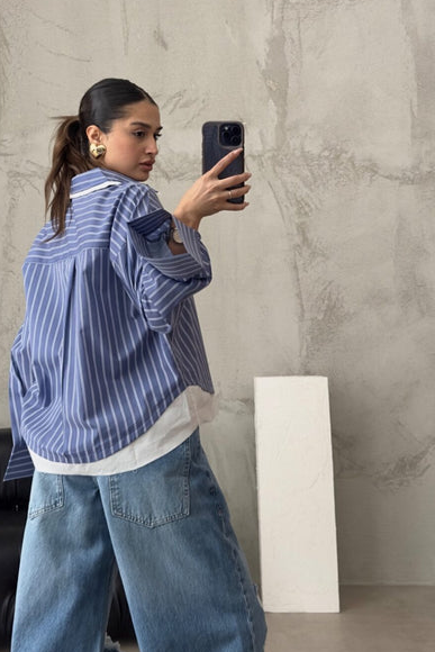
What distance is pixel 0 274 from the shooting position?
13.6 ft

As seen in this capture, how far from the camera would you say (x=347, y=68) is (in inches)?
161

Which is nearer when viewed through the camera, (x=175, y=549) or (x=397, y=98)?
(x=175, y=549)

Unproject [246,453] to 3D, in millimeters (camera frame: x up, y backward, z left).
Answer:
(-568, -4157, -130)

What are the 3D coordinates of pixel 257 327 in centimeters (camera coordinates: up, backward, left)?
(-1, -415, -18)

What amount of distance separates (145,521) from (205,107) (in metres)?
2.85

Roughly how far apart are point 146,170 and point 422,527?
2827mm

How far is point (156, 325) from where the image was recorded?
5.05 ft

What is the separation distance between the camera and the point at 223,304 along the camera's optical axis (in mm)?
4146

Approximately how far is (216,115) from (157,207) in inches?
105

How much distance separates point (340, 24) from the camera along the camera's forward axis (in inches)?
161

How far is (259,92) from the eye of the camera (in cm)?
411

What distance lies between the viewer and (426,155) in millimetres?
4094

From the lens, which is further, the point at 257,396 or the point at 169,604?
the point at 257,396

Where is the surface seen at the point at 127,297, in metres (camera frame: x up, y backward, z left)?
(0.05, -1.60, 0.15)

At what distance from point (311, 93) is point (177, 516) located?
2903 mm

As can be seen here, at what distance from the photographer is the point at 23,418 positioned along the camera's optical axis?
1.74 metres

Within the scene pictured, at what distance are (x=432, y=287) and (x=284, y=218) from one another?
71 cm

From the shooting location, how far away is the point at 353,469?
4137mm

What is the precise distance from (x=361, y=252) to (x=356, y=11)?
40.9 inches

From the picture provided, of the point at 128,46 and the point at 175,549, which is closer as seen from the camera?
the point at 175,549
